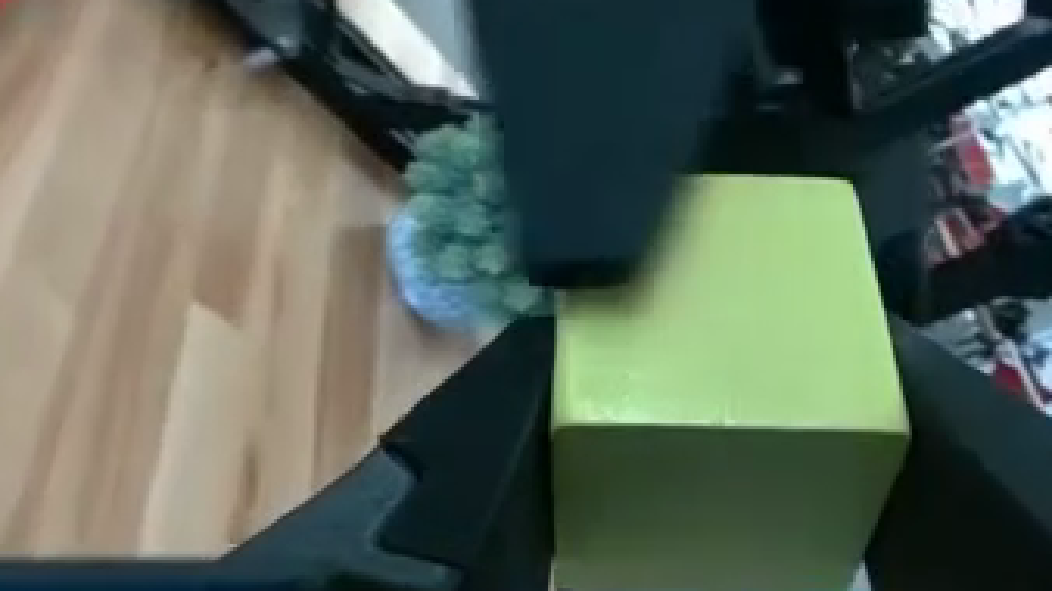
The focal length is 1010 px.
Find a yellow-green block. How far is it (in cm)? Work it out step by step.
Location: (732, 356)
Endpoints: (552, 385), (901, 385)
Span in pixels = 901 - 552 = 349 px
Real span ~ 3.0 cm
Depth = focal length * real span / span in pixels = 1010 * 3.0 / 349 = 8.7 cm
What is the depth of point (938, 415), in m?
0.08
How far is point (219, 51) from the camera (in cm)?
57.5
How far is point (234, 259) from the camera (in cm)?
51.3
